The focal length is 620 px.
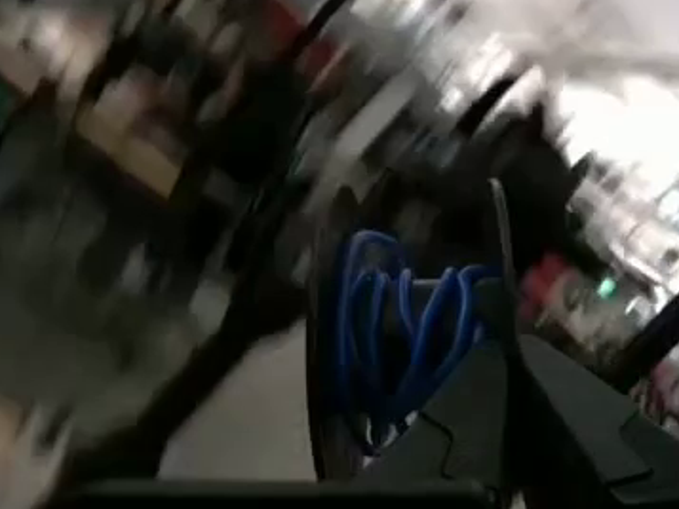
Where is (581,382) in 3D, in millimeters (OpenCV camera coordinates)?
(32, 17, 79)

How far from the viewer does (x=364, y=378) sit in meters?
0.120

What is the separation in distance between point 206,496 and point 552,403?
0.050 m

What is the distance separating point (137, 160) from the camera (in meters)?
2.046

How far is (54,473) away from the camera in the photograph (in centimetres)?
74.7

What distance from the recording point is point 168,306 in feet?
8.778

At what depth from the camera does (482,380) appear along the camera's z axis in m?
0.082

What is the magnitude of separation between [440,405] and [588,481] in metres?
0.021

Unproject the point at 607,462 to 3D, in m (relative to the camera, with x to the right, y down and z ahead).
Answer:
(0.027, 0.021, 0.059)

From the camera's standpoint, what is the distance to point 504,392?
79mm

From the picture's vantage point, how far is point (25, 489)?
719 mm

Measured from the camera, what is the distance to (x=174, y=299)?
2.668 m

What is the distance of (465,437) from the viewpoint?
0.217 feet

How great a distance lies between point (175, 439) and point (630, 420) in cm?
67.0

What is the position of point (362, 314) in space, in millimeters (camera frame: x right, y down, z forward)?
(5, 12, 125)

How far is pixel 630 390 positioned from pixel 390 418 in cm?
67.5

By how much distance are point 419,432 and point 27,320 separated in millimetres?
2533
